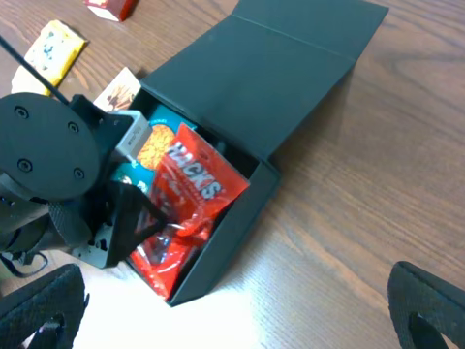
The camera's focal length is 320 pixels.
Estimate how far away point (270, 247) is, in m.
0.377
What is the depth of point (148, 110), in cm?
42.3
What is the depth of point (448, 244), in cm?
31.1
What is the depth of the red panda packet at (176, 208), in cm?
35.2
